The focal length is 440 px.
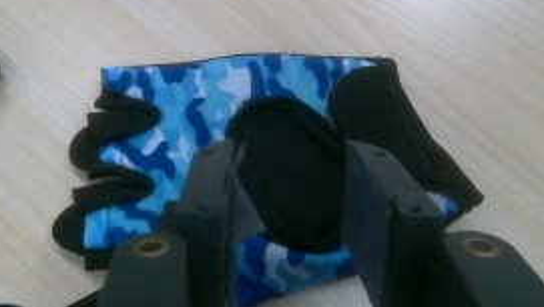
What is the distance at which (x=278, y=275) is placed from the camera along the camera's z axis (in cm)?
12.2

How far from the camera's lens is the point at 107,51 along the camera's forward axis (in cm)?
16.2

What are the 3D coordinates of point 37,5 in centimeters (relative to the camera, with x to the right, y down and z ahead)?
(-9.3, -5.9, 16.7)

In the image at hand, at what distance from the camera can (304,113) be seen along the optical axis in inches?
5.92

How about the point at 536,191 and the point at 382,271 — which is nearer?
the point at 382,271

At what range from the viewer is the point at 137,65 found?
0.531ft

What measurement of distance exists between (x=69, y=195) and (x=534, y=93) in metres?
0.18

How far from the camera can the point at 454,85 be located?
178mm

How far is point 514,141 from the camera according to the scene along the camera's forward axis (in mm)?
171

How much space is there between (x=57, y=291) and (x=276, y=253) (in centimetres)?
6.7

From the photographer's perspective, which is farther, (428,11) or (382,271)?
(428,11)

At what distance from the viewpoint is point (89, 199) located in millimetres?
130

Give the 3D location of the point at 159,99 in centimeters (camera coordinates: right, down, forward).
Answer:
(-3.8, -1.8, 14.5)

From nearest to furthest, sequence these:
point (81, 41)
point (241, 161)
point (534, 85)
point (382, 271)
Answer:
1. point (382, 271)
2. point (241, 161)
3. point (81, 41)
4. point (534, 85)

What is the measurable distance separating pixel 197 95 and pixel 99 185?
1.71 inches

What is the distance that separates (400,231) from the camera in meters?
0.07

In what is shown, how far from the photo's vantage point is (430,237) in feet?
0.24

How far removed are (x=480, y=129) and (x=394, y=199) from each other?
0.11 metres

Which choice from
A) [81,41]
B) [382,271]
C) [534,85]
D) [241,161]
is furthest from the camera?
[534,85]

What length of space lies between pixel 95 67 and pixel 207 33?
0.04 meters

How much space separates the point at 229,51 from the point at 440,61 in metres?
0.09

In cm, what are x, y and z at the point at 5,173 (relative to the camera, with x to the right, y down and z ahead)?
(-8.8, 0.7, 13.9)

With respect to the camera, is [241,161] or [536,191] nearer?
[241,161]
